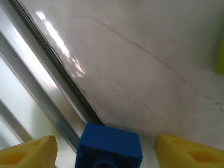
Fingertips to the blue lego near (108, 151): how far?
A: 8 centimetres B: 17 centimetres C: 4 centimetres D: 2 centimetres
D
